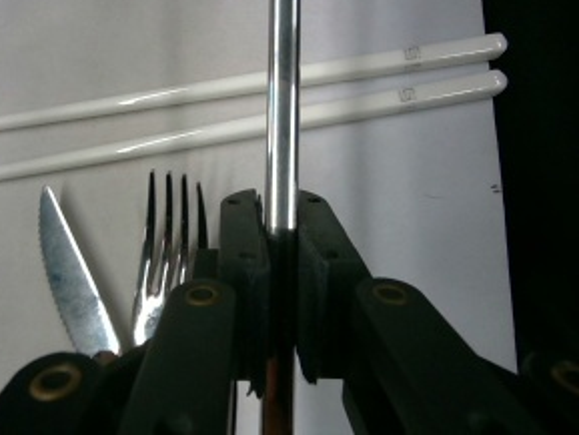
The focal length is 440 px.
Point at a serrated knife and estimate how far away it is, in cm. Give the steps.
Location: (73, 275)
Opposite edges: (39, 209), (100, 351)
Size in pixels = √((100 - 39)² + (351 - 209)²) = 155 px
Real size ≈ 5.3 cm
Depth = focal length · real size / size in pixels = 440 · 5.3 / 155 = 15.0 cm
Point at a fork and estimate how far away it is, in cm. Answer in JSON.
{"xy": [169, 245], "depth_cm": 14.9}
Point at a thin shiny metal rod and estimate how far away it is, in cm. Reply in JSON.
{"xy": [281, 83], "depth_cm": 9.2}
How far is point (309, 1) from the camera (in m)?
0.162
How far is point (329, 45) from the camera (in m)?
0.158
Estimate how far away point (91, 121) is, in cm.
16.3
